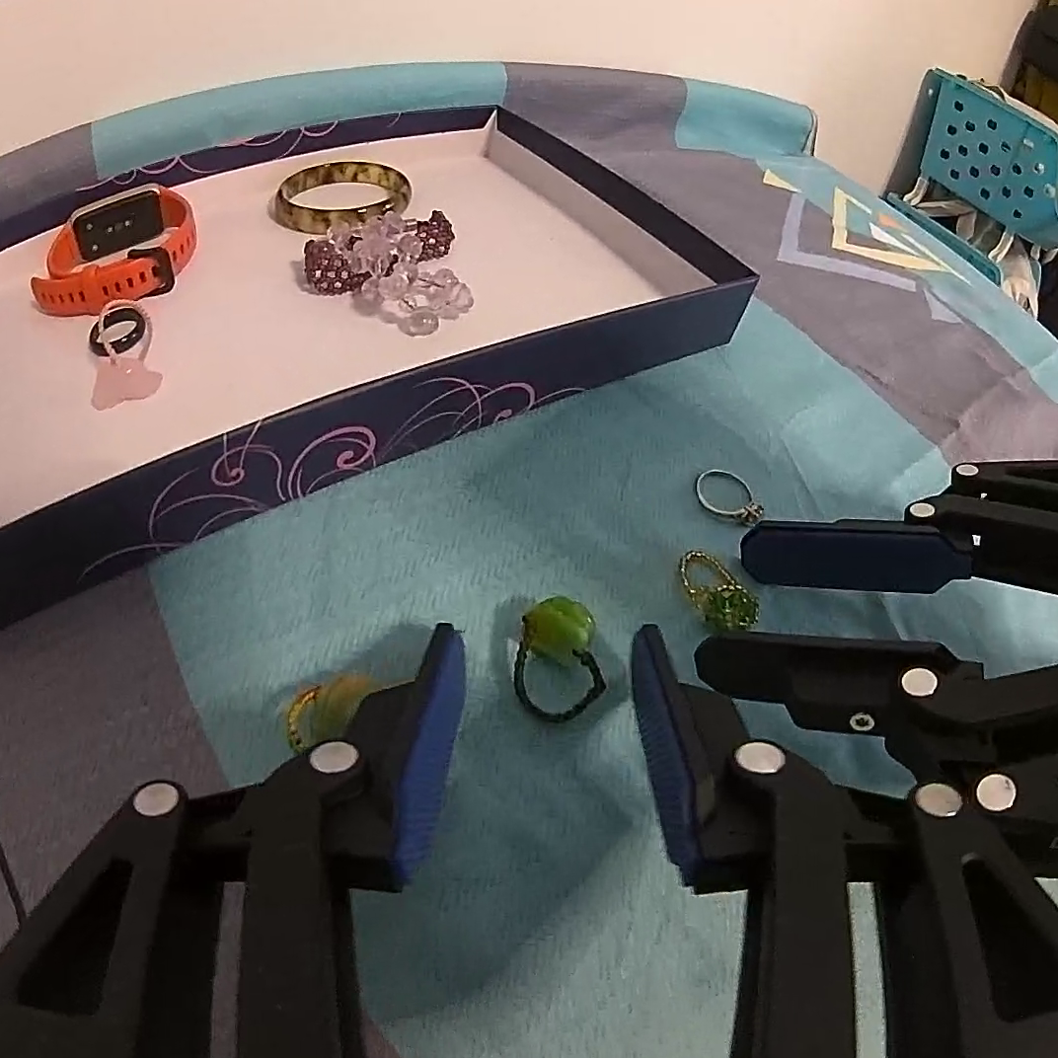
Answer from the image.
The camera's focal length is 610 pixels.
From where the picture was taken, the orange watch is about 198mm away.
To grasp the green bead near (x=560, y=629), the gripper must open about 15mm.
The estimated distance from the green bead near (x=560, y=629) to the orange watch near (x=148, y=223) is 234mm.
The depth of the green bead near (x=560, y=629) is 126mm.
